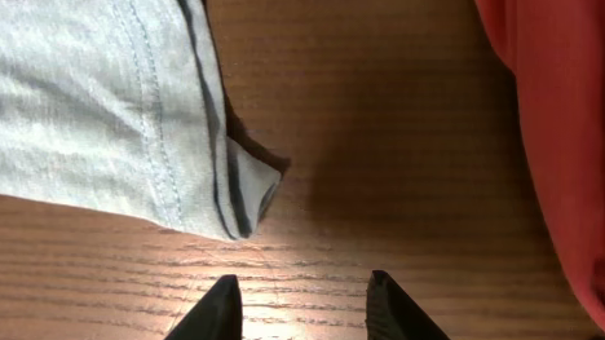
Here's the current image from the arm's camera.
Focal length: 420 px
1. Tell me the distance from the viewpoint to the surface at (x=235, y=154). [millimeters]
139 mm
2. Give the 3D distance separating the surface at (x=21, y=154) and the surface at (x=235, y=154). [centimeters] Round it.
8 cm
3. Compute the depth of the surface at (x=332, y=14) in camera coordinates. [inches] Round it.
5 in
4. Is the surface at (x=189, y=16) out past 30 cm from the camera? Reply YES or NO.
NO
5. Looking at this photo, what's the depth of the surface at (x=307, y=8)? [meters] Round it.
0.13 m
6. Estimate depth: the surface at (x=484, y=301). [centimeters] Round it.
14 cm
